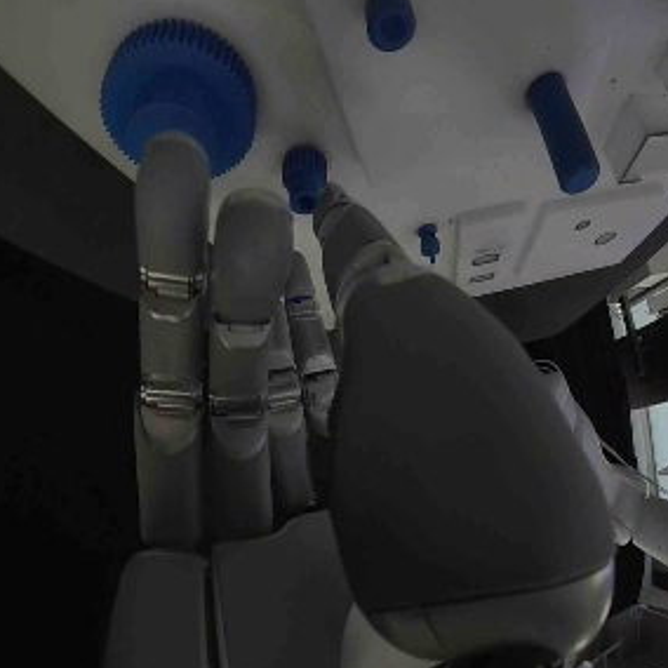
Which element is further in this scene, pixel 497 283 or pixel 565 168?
pixel 497 283

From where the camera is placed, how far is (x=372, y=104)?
104 mm

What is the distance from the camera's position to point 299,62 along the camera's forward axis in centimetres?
10.0

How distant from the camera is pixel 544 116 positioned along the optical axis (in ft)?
0.286

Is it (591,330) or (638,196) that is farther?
(591,330)

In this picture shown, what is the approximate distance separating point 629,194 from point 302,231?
0.243 metres

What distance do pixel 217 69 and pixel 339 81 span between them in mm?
42

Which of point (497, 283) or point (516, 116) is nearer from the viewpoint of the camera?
point (516, 116)

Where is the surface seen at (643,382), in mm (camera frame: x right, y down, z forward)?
(1518, 215, 1074)

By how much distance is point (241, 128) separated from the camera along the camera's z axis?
0.367 ft

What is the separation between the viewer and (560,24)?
6.7 cm

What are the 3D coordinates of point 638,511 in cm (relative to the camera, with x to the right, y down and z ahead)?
(56.6, 28.5, 38.4)

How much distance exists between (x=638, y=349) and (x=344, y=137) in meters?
1.786

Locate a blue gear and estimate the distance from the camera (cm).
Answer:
(175, 97), 8.7 cm

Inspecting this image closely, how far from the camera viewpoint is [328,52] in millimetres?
85

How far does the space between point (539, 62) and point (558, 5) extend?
0.021 m

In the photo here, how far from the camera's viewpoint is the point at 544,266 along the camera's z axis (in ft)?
0.881

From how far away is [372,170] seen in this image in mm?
136
